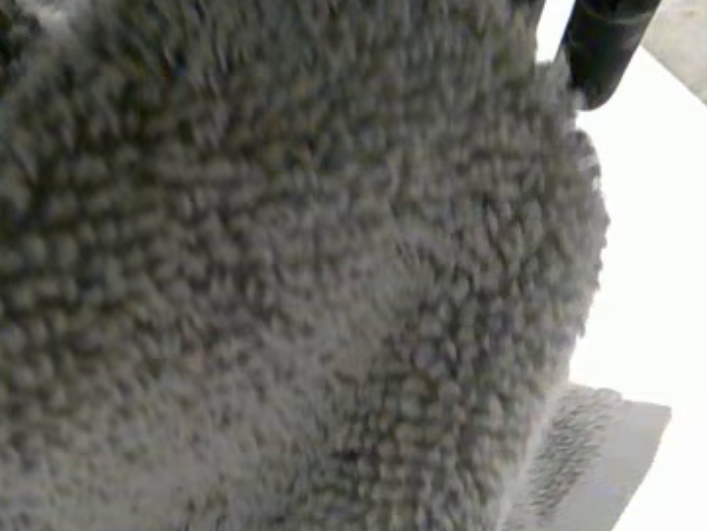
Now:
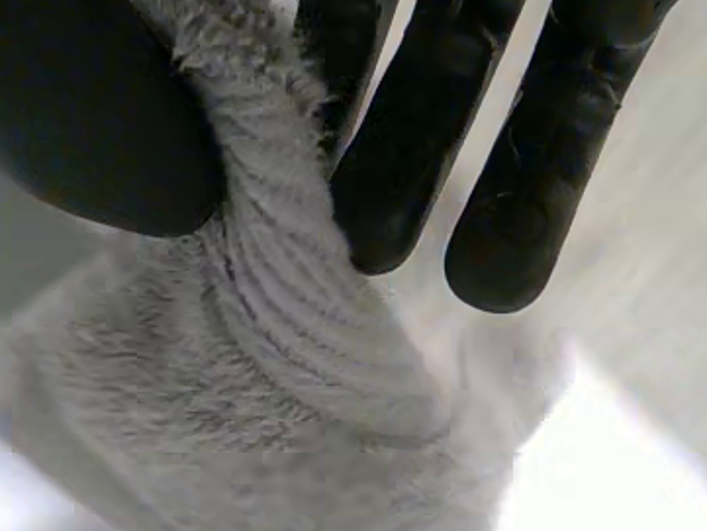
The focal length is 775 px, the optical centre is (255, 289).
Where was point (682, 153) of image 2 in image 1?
out of view
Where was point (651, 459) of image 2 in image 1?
out of view
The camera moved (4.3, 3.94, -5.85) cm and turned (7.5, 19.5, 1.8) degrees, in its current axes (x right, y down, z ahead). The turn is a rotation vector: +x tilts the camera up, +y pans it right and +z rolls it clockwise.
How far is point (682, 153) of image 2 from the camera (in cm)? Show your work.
In image 1: out of view, so can't triangulate
Depth by eye: about 54.4 cm
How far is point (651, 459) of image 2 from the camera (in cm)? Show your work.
In image 1: out of view, so can't triangulate
Depth by eye: about 57.8 cm
